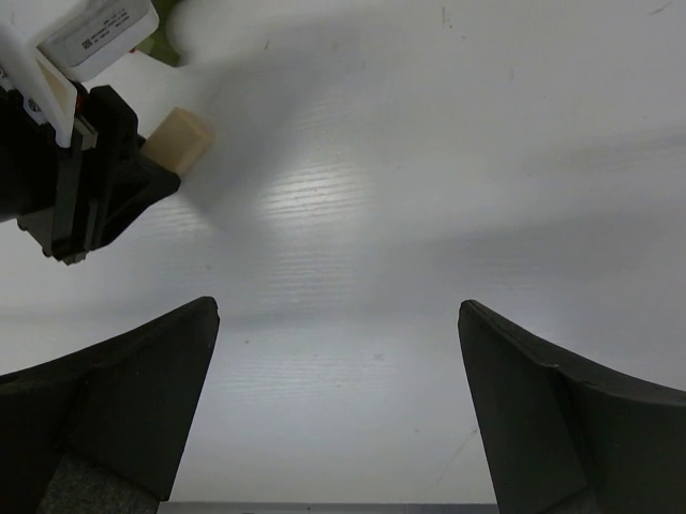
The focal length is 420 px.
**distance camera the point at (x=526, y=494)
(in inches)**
3.6 in.

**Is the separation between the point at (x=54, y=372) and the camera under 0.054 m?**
Nope.

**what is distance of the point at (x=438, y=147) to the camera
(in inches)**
10.7 in.

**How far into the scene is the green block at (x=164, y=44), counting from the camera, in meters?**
0.277 m.

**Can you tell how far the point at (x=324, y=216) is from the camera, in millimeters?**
292 mm.

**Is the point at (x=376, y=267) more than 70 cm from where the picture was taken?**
Nope.

